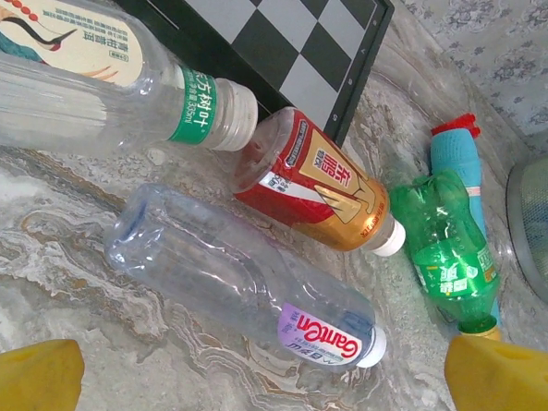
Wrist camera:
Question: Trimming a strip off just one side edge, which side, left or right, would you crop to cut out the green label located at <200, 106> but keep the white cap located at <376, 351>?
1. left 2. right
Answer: 1

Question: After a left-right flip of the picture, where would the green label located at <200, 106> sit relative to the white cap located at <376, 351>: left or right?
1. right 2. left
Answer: 1

